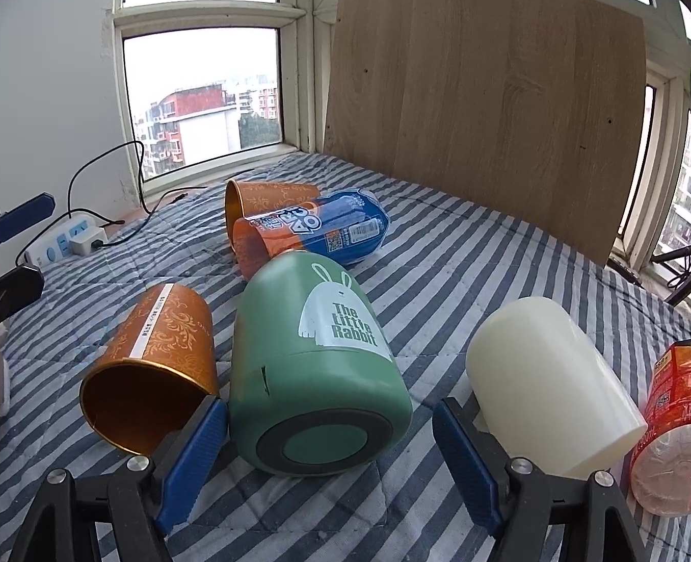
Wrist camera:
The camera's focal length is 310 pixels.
Question: Farther one, the power strip at (62, 241) or the orange paper cup at (154, 364)?
Answer: Between the orange paper cup at (154, 364) and the power strip at (62, 241), the one that lies farther from the camera is the power strip.

Question: What's the depth of the white cup at (551, 380) in this frame?
Answer: The white cup at (551, 380) has a depth from the camera of 10.4cm.

Question: What is the Euclidean distance between the power strip at (62, 241) and the orange paper cup at (154, 364)?
Answer: The orange paper cup at (154, 364) lies at a distance from the power strip at (62, 241) of about 40.5cm.

